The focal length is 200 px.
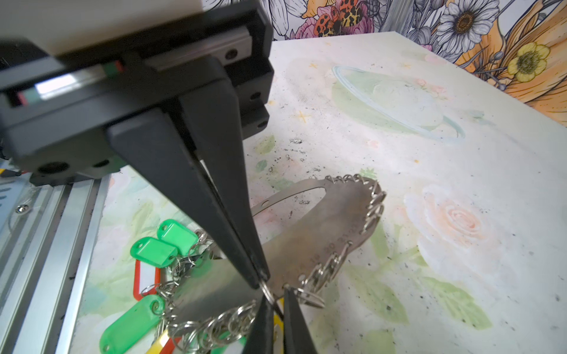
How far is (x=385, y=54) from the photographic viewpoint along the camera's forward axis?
1.627 ft

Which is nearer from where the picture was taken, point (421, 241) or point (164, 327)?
point (164, 327)

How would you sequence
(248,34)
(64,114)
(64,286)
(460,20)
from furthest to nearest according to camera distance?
(460,20), (64,286), (248,34), (64,114)

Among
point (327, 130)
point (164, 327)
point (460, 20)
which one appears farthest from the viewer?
point (460, 20)

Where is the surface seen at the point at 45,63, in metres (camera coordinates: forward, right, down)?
(0.061, -0.070, -0.035)

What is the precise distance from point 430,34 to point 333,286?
71.9cm

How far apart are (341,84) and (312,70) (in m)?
0.079

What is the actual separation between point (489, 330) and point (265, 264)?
0.212 m

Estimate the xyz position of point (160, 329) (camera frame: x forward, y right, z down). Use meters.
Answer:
(0.156, -0.092, 0.104)

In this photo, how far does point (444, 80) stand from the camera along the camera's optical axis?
42.5cm

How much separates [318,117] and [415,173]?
0.528 feet

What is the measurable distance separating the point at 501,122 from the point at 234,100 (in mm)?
487

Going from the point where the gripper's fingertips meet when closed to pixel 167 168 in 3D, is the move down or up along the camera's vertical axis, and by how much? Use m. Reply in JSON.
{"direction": "up", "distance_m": 0.057}

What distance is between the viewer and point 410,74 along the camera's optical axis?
43.7cm

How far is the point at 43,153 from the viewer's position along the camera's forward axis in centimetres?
6.2

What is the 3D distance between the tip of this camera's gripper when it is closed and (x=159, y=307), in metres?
0.117

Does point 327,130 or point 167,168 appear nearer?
point 167,168

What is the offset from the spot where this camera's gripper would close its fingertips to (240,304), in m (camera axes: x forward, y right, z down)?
(0.016, -0.019, 0.011)

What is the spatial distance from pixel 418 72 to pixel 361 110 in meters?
0.224

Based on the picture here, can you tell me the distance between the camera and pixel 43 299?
0.172 m

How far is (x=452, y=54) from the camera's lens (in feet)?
1.688

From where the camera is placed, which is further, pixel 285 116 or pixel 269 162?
pixel 285 116

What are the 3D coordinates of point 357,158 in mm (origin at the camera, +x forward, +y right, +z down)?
(279, 112, -37)

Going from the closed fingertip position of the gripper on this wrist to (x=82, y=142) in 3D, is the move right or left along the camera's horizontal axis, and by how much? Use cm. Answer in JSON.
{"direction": "left", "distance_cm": 6.5}

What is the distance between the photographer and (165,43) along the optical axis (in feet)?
0.239

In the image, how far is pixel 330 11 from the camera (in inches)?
22.15

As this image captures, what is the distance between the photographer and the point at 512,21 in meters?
0.407
